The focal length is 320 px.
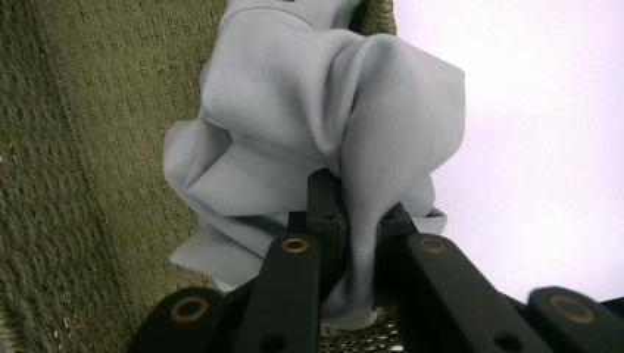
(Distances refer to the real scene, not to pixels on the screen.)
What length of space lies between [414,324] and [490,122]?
295 millimetres

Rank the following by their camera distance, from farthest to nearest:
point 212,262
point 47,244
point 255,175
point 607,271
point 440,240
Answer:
point 607,271
point 47,244
point 212,262
point 255,175
point 440,240

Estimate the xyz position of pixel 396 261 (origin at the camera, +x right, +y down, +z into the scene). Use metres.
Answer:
(0.022, 0.022, 0.084)

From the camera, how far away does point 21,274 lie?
0.197 m

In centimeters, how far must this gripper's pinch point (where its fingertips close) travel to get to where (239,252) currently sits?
7.2

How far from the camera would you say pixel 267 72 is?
111 mm

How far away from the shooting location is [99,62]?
266mm

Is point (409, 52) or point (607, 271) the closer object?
point (409, 52)

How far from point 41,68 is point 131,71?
0.211 feet

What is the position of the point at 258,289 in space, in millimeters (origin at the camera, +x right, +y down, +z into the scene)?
(-10, 21, 60)

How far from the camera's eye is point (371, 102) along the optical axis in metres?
0.092

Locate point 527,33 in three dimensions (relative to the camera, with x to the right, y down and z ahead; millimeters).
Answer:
(202, -135, 297)

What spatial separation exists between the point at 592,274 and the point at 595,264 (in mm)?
12

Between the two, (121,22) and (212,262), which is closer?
(212,262)

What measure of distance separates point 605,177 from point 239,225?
0.382 metres

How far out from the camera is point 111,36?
26.3 centimetres

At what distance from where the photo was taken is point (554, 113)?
0.312 m

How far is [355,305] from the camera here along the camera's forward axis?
0.278ft

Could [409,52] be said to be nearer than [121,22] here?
Yes

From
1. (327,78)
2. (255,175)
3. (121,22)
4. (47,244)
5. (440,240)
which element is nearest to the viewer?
(440,240)

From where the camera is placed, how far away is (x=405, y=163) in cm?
9.0

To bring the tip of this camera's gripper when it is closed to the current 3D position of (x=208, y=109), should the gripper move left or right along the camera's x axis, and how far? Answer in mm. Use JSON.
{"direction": "left", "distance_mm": 49}

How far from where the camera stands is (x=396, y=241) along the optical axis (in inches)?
3.26

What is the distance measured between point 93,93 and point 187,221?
13.5 centimetres

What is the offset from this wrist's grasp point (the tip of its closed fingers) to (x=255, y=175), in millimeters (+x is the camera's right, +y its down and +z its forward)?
(-34, -8, 23)

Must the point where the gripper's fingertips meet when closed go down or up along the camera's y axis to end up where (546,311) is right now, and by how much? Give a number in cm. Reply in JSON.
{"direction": "down", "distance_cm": 1.6}

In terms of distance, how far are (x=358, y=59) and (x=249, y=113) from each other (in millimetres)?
44
